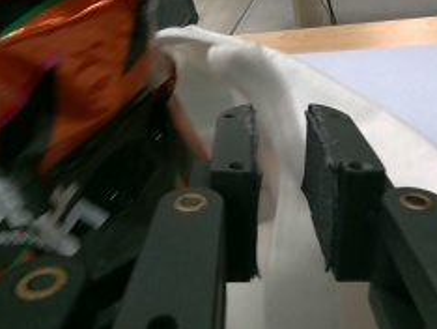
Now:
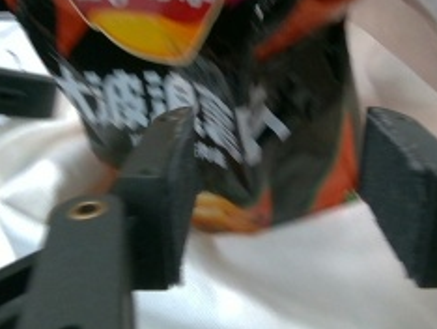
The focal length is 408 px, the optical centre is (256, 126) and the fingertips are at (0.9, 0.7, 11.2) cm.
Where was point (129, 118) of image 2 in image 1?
out of view
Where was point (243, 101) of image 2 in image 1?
[47, 209]
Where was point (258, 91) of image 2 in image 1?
[68, 189]
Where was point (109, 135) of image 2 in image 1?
out of view
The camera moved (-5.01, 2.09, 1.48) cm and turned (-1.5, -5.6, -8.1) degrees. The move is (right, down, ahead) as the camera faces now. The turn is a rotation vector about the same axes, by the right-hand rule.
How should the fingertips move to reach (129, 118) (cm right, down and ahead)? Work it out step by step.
In image 1: out of view, so can't triangulate
Depth ≈ 15.0 cm
Right of the camera = (x - centre x) · depth / focal length = (129 - 256) · 15.0 / 408 = -4.7 cm
Down from the camera = (y - centre y) · depth / focal length = (118 - 126) · 15.0 / 408 = -0.3 cm
Offset = (right, down, depth) - fingertips = (-4.7, -0.3, 15.0) - (0.9, 0.7, 11.2) = (-5.6, -1.0, 3.8) cm
Between the fingers? no
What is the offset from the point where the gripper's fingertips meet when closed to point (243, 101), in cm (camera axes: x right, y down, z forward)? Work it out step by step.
In image 1: (47, 209)
Lens distortion: small
With the camera's turn undone = (47, 209) rotated by (1.5, 5.6, 8.1) degrees = (87, 169)
Parallax in x = 87 - 243 = -156 px
Pixels from centre = 87 - 256 = -169 px
Depth = (focal length · move right - pixels from centre · move ahead) / parallax = (408 · (-5.01) - (-169) · 1.48) / (-156) = (-2044.08 - (-250.12)) / (-156) = -1793.96 / (-156) = 11.5 cm
Right of the camera = (x - centre x) · depth / focal length = (243 - 256) · 11.5 / 408 = -0.4 cm
Down from the camera = (y - centre y) · depth / focal length = (101 - 126) · 11.5 / 408 = -0.7 cm
Offset = (right, down, depth) - fingertips = (-0.4, -0.7, 11.5) - (0.9, 0.7, 11.2) = (-1.3, -1.4, 0.3) cm
Between the fingers? maybe
